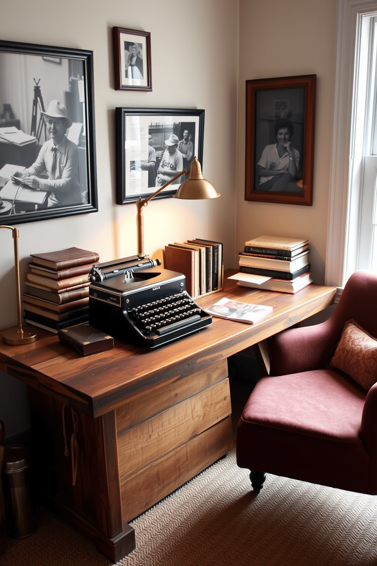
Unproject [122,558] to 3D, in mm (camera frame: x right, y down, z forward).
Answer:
(-248, 1028, 2057)

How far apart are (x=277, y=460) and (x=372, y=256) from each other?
1312 millimetres

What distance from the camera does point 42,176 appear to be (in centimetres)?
230

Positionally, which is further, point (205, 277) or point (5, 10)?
point (205, 277)

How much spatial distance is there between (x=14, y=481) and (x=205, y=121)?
2.04m

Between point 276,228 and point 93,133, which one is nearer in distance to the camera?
point 93,133

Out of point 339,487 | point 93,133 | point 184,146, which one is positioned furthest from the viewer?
point 184,146

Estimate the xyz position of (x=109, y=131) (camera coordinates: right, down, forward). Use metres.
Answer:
(-0.36, -0.70, 2.54)

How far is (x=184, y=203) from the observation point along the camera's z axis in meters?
3.01

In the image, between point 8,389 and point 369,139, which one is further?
point 369,139

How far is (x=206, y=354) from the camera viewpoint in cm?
215

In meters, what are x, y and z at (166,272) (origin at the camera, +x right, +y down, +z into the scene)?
(-0.10, -0.05, 2.45)

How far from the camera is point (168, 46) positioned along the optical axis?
8.98 feet

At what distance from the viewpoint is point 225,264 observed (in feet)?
11.1

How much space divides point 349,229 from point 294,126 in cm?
63

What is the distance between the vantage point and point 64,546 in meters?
2.12

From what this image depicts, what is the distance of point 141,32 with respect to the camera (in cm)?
256

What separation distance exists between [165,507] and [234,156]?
1980 millimetres

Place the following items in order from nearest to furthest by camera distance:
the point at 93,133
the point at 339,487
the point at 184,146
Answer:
1. the point at 339,487
2. the point at 93,133
3. the point at 184,146

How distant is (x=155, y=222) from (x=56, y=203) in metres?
0.62

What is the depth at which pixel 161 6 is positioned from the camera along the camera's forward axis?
105 inches

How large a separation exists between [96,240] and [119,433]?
93cm

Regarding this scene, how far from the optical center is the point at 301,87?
2.90 m
